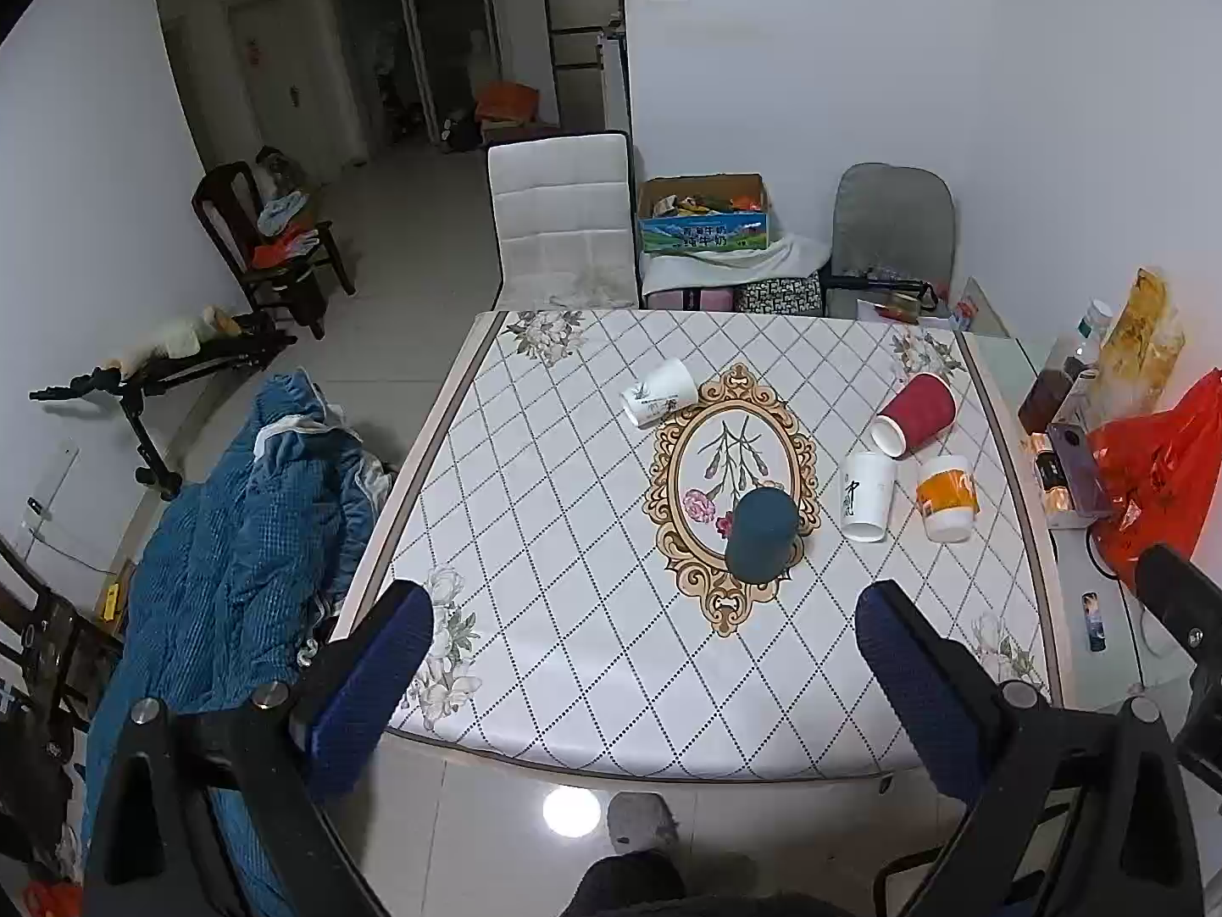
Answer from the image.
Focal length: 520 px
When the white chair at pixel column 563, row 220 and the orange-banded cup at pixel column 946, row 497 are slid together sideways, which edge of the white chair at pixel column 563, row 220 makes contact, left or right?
Right

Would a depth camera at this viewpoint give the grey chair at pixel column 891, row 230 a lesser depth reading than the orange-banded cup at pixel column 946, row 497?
No

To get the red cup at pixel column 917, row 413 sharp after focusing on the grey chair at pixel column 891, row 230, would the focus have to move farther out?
No

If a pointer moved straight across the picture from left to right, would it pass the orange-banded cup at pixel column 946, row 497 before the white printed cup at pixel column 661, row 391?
No

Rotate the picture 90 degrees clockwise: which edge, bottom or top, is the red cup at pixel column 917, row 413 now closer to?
Bottom

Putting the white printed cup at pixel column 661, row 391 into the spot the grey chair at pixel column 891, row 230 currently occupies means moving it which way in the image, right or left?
Right

